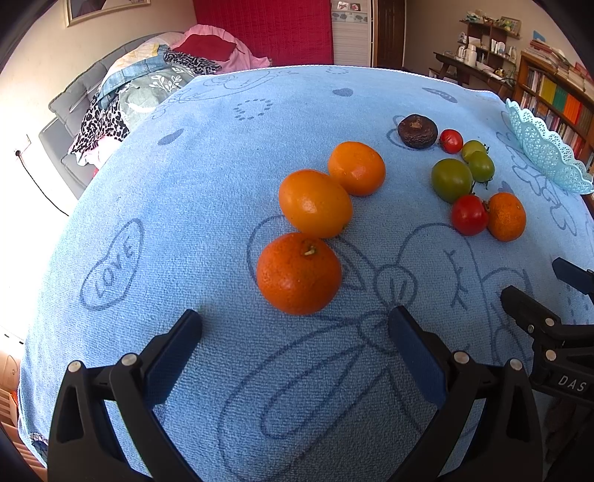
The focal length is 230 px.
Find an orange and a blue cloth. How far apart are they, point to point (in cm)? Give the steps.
Orange: pixel (297, 270), depth ≈ 9.1 cm
Blue cloth: pixel (275, 395), depth ≈ 8.8 cm
Difference in the image plane ≈ 6.0 cm
Depth difference = 9.1 − 8.8 = 0.3 cm
Total distance = √(difference in the image plane² + depth difference²) = √(6.0² + 0.3²) = 6.0 cm
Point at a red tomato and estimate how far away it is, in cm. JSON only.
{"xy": [469, 213], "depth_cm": 11.9}
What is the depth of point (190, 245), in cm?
13.5
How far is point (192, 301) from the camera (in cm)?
11.5
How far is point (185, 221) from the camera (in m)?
0.147
